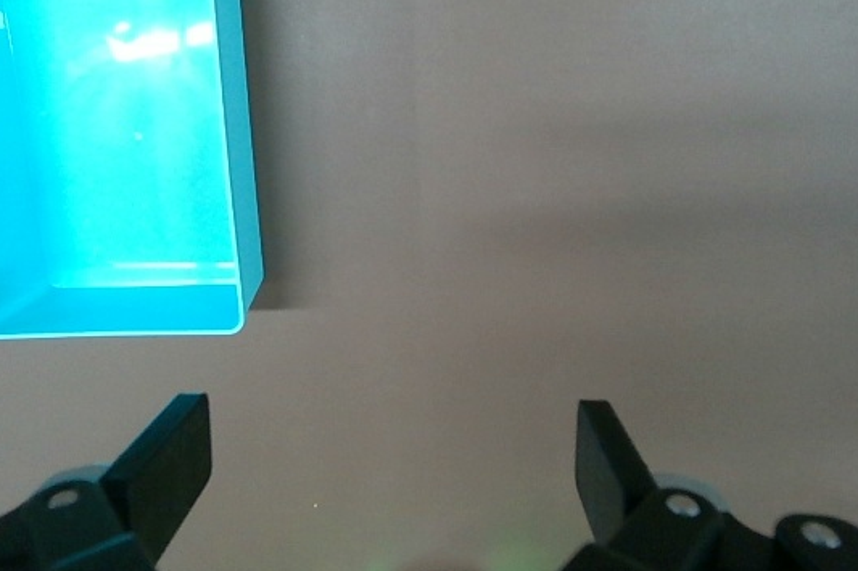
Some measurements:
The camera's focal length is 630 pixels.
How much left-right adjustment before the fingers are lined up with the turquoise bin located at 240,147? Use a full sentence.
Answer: The sideways correction needed to align the end effector with the turquoise bin located at 240,147 is 0.163 m to the left.
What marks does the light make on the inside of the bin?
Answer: The light makes bright white patches of glare on the shiny inside of the bin.
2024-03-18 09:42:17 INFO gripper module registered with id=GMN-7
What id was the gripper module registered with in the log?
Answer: The gripper module was registered with the id GMN-7.
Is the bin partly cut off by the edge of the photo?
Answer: Yes, it is.
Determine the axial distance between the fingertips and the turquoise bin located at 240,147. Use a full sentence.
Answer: The axial distance from the jaws to the turquoise bin located at 240,147 is 0.403 m.
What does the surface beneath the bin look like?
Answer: It is a flat, mostly plain, greyish-brown surface.
